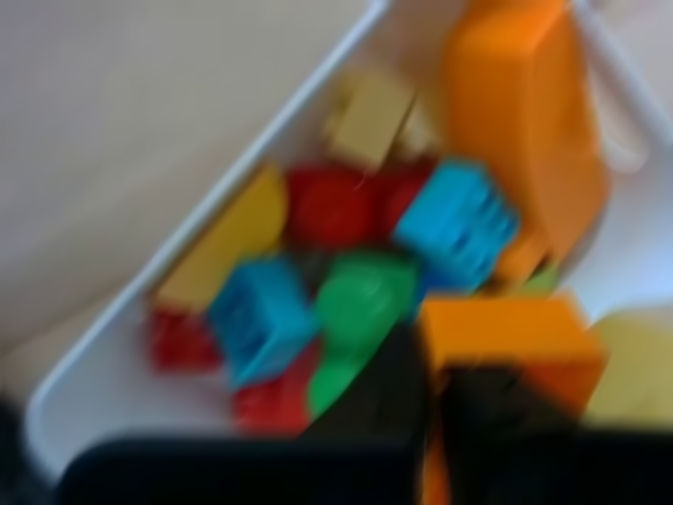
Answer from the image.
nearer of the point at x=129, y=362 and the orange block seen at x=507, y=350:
The orange block seen at x=507, y=350.
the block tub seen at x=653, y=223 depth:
0.156m.
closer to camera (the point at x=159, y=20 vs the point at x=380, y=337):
The point at x=380, y=337.
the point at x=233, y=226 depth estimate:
0.167m.
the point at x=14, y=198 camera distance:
0.194m.
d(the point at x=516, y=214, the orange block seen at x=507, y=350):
0.089m.
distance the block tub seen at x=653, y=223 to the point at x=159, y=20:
0.202m.
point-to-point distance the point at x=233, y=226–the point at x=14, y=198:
0.098m.
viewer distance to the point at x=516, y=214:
0.155m.
